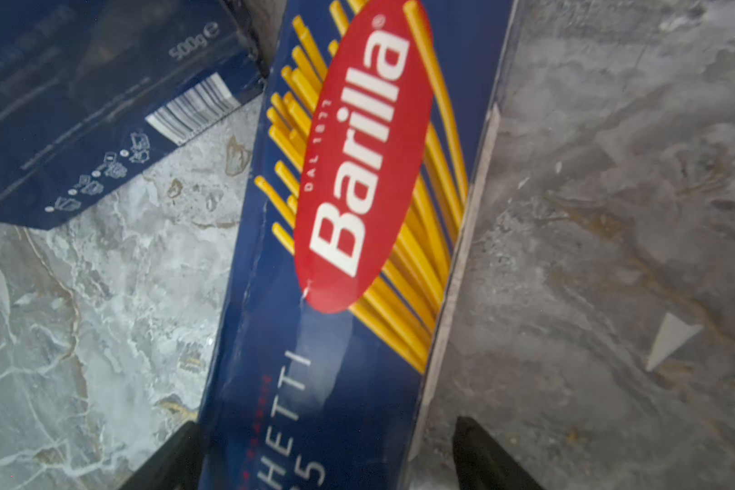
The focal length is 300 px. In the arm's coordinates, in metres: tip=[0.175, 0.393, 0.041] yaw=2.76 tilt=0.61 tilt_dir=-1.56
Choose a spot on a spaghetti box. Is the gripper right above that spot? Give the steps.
Spaghetti box: at (59, 90)
Spot straight below the gripper: (321, 436)
Gap right in the image ≈ -0.079 m
Gap up in the image ≈ 0.102 m
Image right, in the arm's axes = (cos(yaw), sin(yaw)) = (cos(2.76), sin(2.76)) = (-0.928, 0.372)
Image up, in the arm's axes = (-sin(yaw), cos(yaw)) = (-0.372, -0.928)
Move = gap right · image right + gap up · image up = -0.079 · (-0.928, 0.372) + 0.102 · (-0.372, -0.928) = (0.035, -0.124) m
New position = tip + move = (0.175, 0.393) + (0.035, -0.124) = (0.210, 0.269) m
Length of the move = √(0.035² + (-0.124)²) = 0.129 m
Lined up (within 0.02 m)? 0.129 ≥ 0.02, so no
